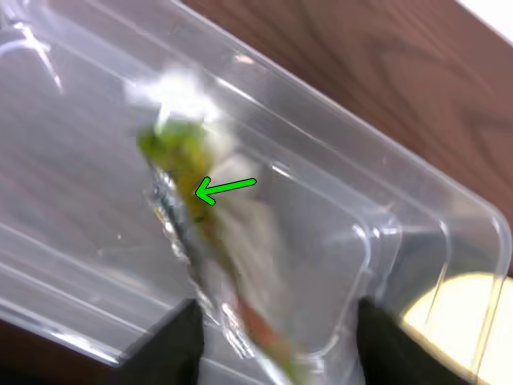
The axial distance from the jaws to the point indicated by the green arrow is 0.131 m.
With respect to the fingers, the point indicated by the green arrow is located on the left.
